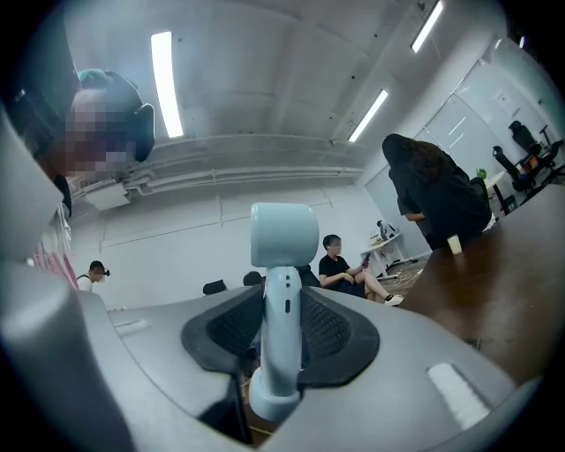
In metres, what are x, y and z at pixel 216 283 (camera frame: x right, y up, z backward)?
(-0.949, -0.907, -1.703)

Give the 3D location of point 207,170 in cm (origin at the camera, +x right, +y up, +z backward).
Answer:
(-120.4, 80.9, -191.3)

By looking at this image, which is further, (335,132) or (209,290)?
(335,132)

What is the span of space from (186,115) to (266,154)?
1.897 m

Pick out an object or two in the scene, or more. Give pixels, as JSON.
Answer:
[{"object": "stem", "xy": [282, 300]}]

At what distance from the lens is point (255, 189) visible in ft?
9.202

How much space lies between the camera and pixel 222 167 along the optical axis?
2780 millimetres

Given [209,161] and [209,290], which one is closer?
[209,290]

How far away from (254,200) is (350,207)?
2.430 meters

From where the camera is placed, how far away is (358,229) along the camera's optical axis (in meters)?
3.010

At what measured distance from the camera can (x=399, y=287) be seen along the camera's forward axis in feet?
5.607

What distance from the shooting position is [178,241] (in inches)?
75.02

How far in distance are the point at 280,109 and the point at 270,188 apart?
165.3 centimetres

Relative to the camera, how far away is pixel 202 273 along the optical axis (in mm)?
1810

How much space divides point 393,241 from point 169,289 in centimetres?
483.2

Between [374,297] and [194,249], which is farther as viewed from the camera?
[194,249]

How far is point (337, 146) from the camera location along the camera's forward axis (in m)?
3.374

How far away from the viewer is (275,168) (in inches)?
93.33
